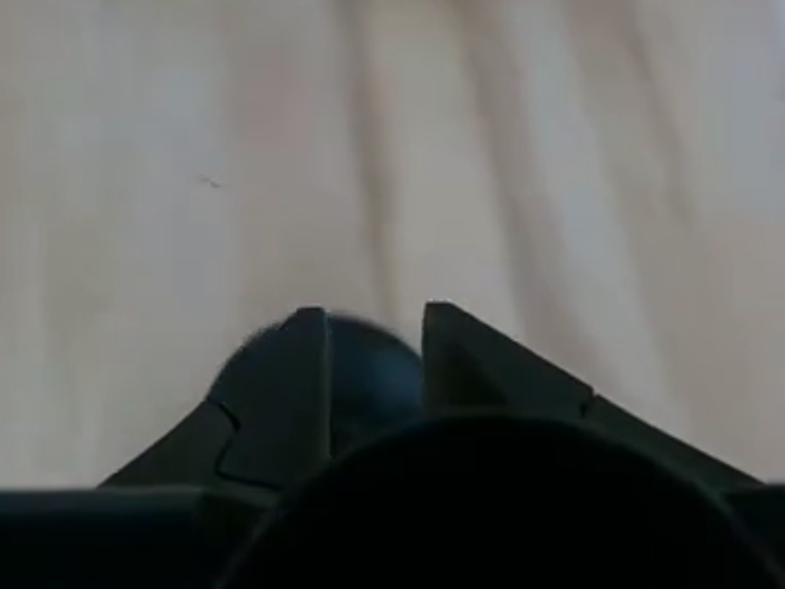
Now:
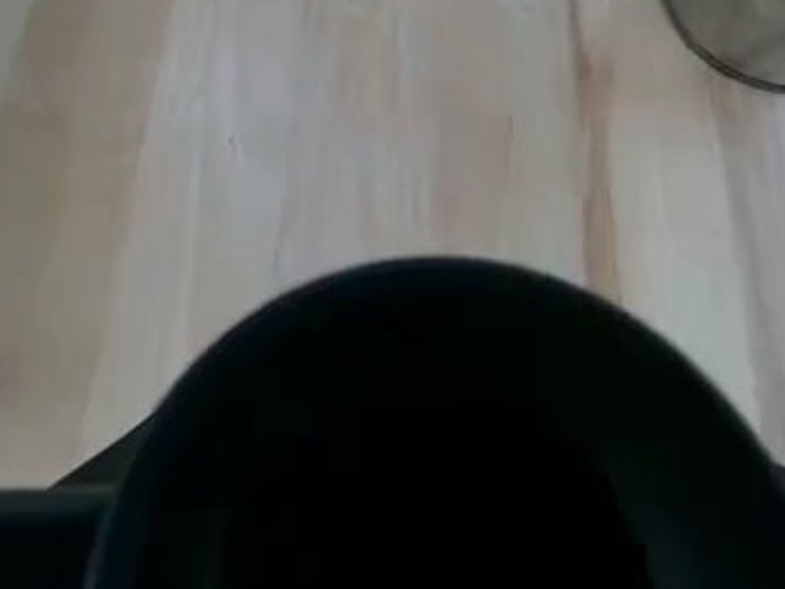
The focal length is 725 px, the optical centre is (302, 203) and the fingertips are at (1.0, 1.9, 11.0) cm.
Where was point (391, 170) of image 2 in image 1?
[191, 95]
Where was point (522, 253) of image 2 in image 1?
[305, 145]
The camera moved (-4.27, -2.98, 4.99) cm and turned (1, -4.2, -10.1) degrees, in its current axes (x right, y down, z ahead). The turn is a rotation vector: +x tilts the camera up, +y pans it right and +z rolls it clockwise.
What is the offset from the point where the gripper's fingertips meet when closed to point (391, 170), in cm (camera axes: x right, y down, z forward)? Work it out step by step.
Same point in image 1: (191, 95)
Lens distortion: small
With the camera's turn undone = (191, 95) rotated by (-1, 4.2, 10.1) degrees = (264, 96)
Parallax in x = 264 - 391 = -127 px
Pixels from centre = 264 - 302 = -38 px
Depth = (focal length * move right - pixels from centre * move ahead) / parallax = (725 * (-4.27) - (-38) * 4.99) / (-127) = (-3095.75 - (-189.62)) / (-127) = -2906.13 / (-127) = 22.9 cm
Right of the camera = (x - centre x) * depth / focal length = (391 - 302) * 22.9 / 725 = 2.8 cm
Down from the camera = (y - centre y) * depth / focal length = (170 - 203) * 22.9 / 725 = -1.0 cm
From the fingertips = (right, down, depth) - fingertips = (2.8, -1.0, 22.9) - (1.0, 1.9, 11.0) = (1.8, -2.9, 11.9) cm
Between the fingers? no
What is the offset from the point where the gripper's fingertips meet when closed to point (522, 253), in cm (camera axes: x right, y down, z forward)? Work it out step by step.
Same point in image 1: (305, 145)
Lens distortion: small
With the camera's turn undone = (305, 145) rotated by (-1, 4.2, 10.1) degrees = (367, 164)
Parallax in x = 367 - 522 = -155 px
Pixels from centre = 367 - 302 = 65 px
Depth = (focal length * move right - pixels from centre * move ahead) / parallax = (725 * (-4.27) - 65 * 4.99) / (-155) = (-3095.75 - 324.35) / (-155) = -3420.1 / (-155) = 22.1 cm
Right of the camera = (x - centre x) * depth / focal length = (522 - 302) * 22.1 / 725 = 6.7 cm
Down from the camera = (y - centre y) * depth / focal length = (253 - 203) * 22.1 / 725 = 1.5 cm
From the fingertips = (right, down, depth) - fingertips = (6.7, 1.5, 22.1) - (1.0, 1.9, 11.0) = (5.7, -0.4, 11.1) cm
Between the fingers? no
